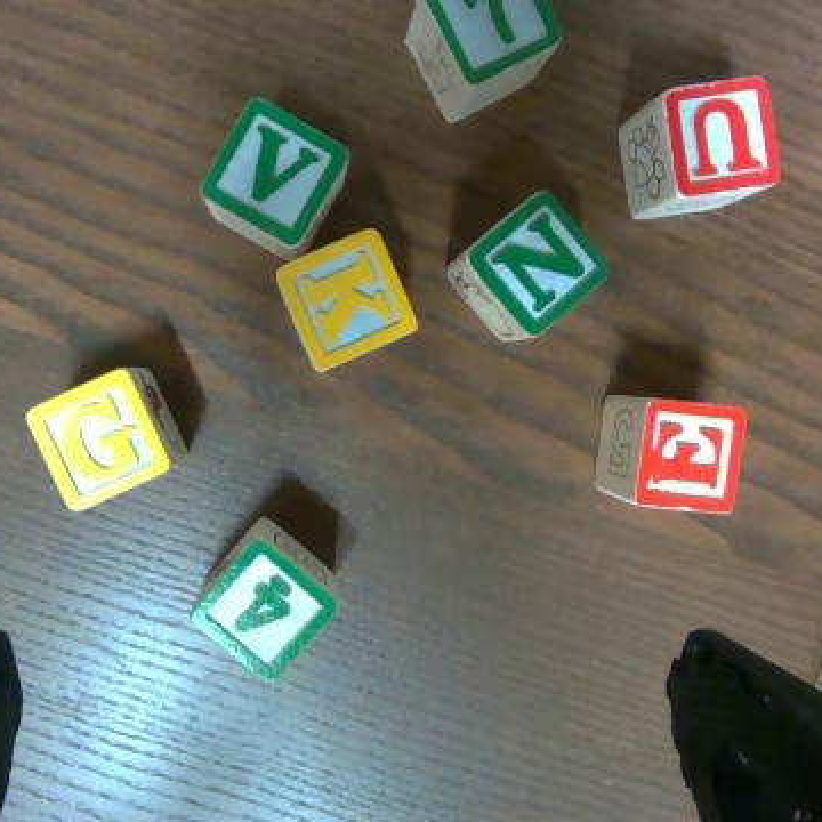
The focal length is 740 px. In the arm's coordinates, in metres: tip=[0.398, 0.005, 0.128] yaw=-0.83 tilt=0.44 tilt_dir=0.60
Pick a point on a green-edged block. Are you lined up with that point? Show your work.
Green-edged block: at (266, 613)
Where the gripper would land: (304, 512)
Error right in the picture ≈ -0.010 m
Error up in the picture ≈ -0.023 m
Picture right, in the arm's axes = (cos(yaw), sin(yaw)) = (cos(-0.83), sin(-0.83)) = (0.675, -0.738)
Picture up, in the arm's axes = (-sin(yaw), cos(yaw)) = (0.738, 0.675)
Move = error right * picture right + error up * picture up = -0.010 * (0.675, -0.738) + (-0.023) * (0.738, 0.675) = (-0.024, -0.008) m
Goal = tip + move = (0.398, 0.005) + (-0.024, -0.008) = (0.374, -0.003) m
Distance to move = sqrt((-0.024)^2 + (-0.008)^2) = 0.025 m
Lined up (within 0.02 m)? 0.025 >= 0.02, so no
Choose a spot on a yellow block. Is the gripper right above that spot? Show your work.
Yellow block: at (341, 286)
Where the gripper would land: (304, 512)
Error right in the picture ≈ 0.008 m
Error up in the picture ≈ 0.065 m
Picture right, in the arm's axes = (cos(yaw), sin(yaw)) = (cos(-0.83), sin(-0.83)) = (0.675, -0.738)
Picture up, in the arm's axes = (-sin(yaw), cos(yaw)) = (0.738, 0.675)
Move = error right * picture right + error up * picture up = 0.008 * (0.675, -0.738) + 0.065 * (0.738, 0.675) = (0.053, 0.038) m
Goal = tip + move = (0.398, 0.005) + (0.053, 0.038) = (0.451, 0.043) m
Distance to move = sqrt(0.053^2 + 0.038^2) = 0.065 m
Lined up (within 0.02 m)? 0.065 >= 0.02, so no
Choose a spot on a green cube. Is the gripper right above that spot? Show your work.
Green cube: at (279, 170)
Where the gripper would land: (304, 512)
Error right in the picture ≈ -0.009 m
Error up in the picture ≈ 0.096 m
Picture right, in the arm's axes = (cos(yaw), sin(yaw)) = (cos(-0.83), sin(-0.83)) = (0.675, -0.738)
Picture up, in the arm's axes = (-sin(yaw), cos(yaw)) = (0.738, 0.675)
Move = error right * picture right + error up * picture up = -0.009 * (0.675, -0.738) + 0.096 * (0.738, 0.675) = (0.065, 0.071) m
Goal = tip + move = (0.398, 0.005) + (0.065, 0.071) = (0.463, 0.076) m
Distance to move = sqrt(0.065^2 + 0.071^2) = 0.096 m
Lined up (within 0.02 m)? 0.096 >= 0.02, so no
